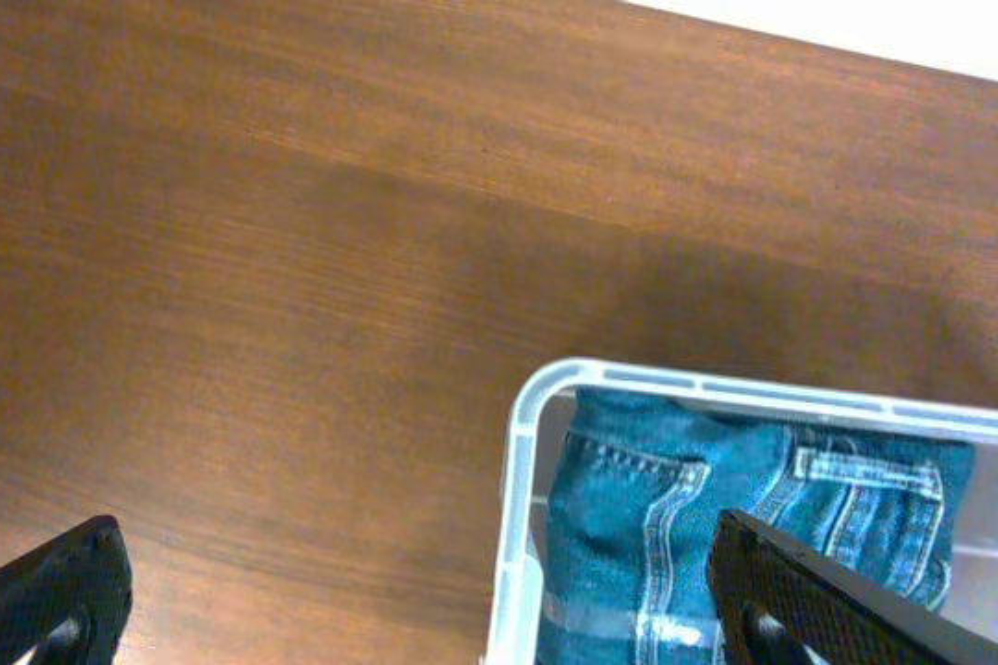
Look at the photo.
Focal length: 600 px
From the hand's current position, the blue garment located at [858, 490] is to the right.
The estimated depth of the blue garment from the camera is 271 millimeters.
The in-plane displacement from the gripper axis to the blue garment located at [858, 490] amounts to 199 millimeters right and 111 millimeters down.
